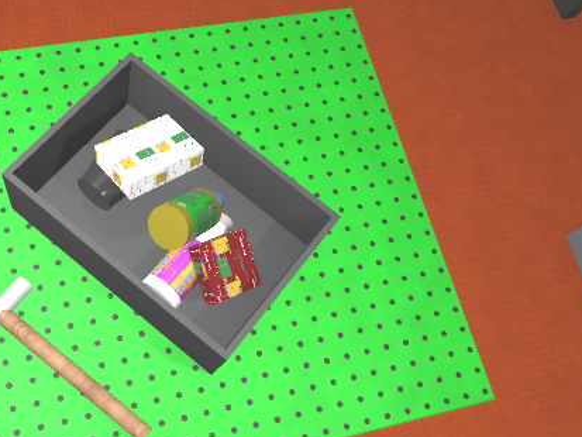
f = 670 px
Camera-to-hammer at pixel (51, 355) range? About 33.7 inches
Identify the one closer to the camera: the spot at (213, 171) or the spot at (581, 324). The spot at (213, 171)
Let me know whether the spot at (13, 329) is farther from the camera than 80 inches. No
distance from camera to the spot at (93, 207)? About 38.3 inches
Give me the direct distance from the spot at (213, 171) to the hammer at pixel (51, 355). About 14.9 inches
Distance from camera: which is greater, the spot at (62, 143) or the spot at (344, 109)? The spot at (344, 109)
